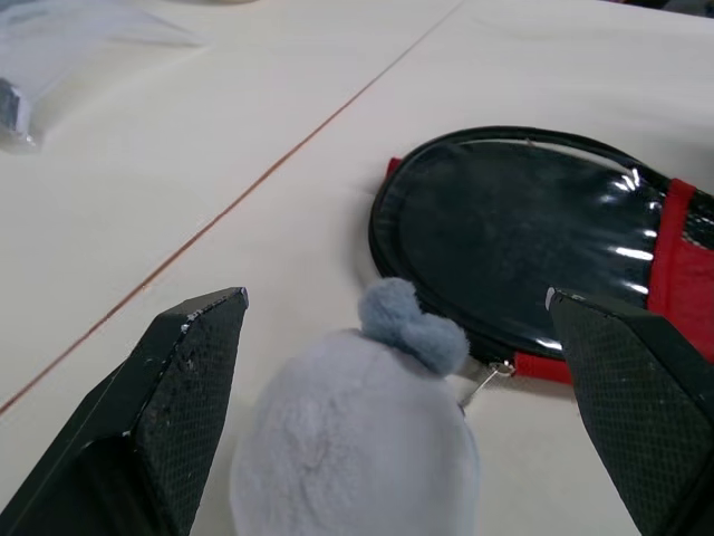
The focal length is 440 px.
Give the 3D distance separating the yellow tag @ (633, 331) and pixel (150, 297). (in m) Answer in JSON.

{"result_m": null}

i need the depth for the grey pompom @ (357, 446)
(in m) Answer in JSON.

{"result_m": 0.105}

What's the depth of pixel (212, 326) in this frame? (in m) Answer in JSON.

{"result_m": 0.081}

